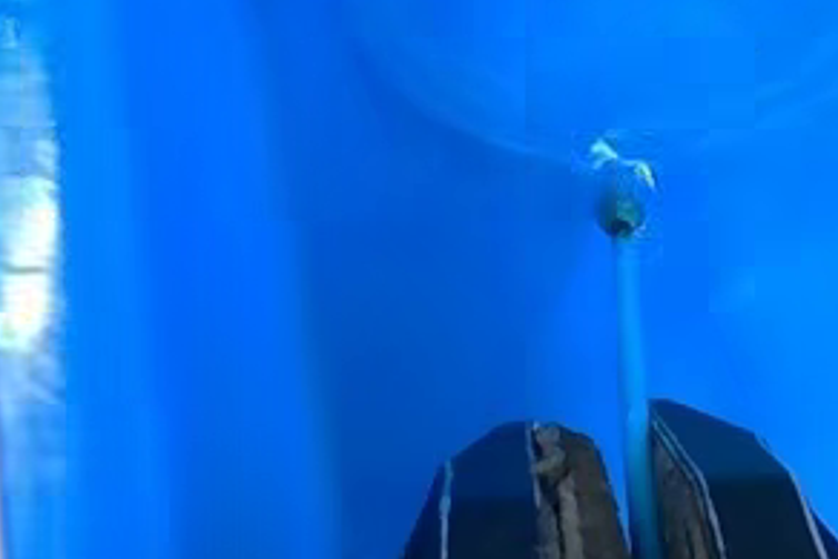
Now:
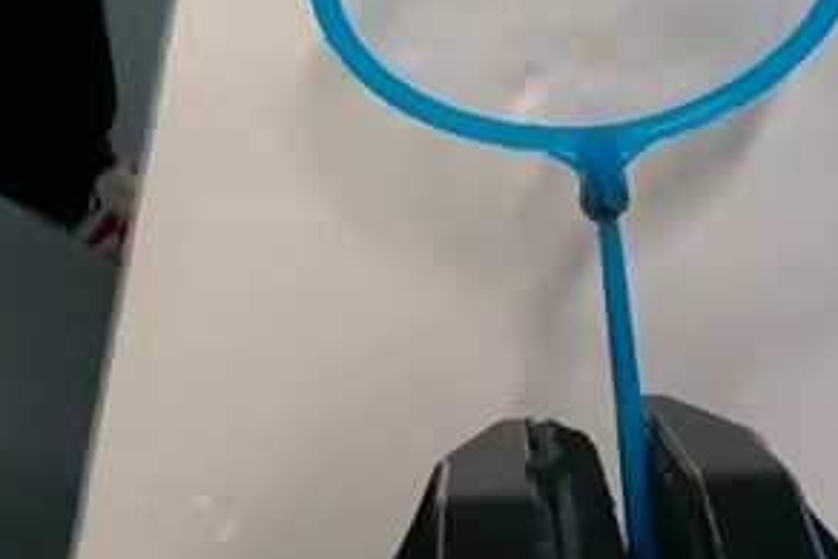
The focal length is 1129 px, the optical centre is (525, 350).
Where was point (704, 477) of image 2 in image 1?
on the gripper
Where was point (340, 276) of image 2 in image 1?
out of view
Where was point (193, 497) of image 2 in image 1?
out of view
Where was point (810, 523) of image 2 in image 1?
on the gripper
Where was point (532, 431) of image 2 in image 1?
on the gripper
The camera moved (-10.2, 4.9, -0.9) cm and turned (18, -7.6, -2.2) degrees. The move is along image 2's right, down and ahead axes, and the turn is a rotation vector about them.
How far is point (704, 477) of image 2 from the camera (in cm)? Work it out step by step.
In image 1: it moves with the camera, so can't triangulate
Depth by eye ≈ 7.5 cm
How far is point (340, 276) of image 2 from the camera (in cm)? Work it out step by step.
In image 1: out of view, so can't triangulate
Depth by eye ≈ 16.8 cm
